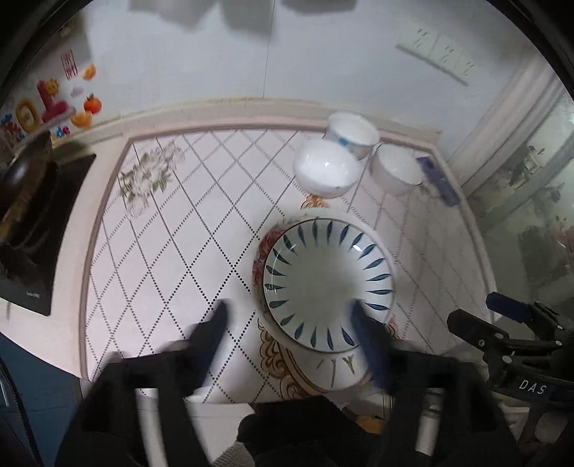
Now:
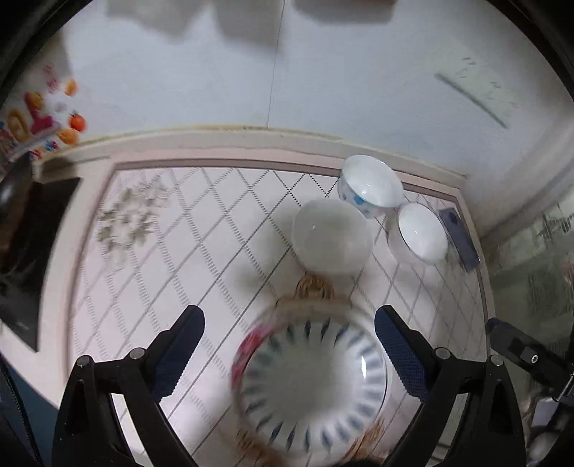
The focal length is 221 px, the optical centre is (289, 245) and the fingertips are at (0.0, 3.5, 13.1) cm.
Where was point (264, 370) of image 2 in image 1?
[282, 265]
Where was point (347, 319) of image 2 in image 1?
[348, 223]
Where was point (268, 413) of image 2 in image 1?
[289, 313]
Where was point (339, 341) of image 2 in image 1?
[343, 241]
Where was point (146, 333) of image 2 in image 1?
[169, 260]
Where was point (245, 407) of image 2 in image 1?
[267, 302]
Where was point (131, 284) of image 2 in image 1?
[153, 223]
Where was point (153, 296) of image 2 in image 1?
[174, 228]
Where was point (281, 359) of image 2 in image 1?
[296, 256]
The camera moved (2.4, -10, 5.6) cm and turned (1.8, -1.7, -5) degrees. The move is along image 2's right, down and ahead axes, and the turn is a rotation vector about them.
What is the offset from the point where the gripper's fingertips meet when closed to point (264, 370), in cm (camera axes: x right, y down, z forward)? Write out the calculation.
Same point in image 1: (282, 265)
Lens distortion: too large to triangulate
Depth ≈ 22.0 cm
Right of the camera ≈ -2.8 cm
Down from the camera ≈ 14.0 cm
Offset = (right, down, depth) - fingertips = (-2.8, 14.0, 22.0) - (0.0, 3.5, 13.1) = (-2.8, 10.5, 8.9) cm
Between the fingers? no
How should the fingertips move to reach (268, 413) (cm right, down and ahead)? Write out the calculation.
Same point in image 1: (289, 313)
Lens distortion: too large to triangulate
Depth ≈ 19.6 cm
Right of the camera ≈ -2.4 cm
Down from the camera ≈ 18.9 cm
Offset = (right, down, depth) - fingertips = (-2.4, 18.9, 19.6) - (0.0, 3.5, 13.1) = (-2.4, 15.4, 6.5) cm
Between the fingers? no
